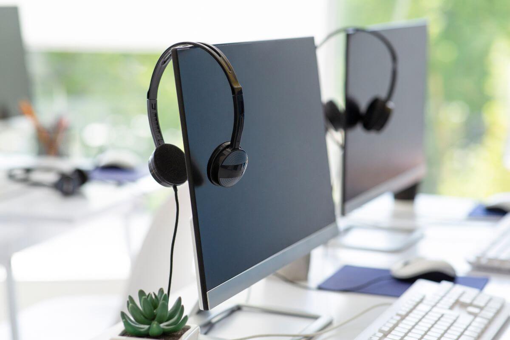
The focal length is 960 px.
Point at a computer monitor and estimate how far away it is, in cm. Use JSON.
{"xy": [273, 166], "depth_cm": 135.3}
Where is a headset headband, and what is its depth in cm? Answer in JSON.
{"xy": [227, 74], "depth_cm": 119.2}
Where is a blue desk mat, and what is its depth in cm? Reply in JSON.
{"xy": [380, 281], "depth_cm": 156.6}
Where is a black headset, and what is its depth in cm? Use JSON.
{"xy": [172, 155], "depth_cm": 124.7}
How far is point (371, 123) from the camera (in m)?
1.679
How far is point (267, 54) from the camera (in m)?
1.345
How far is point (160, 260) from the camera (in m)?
1.763
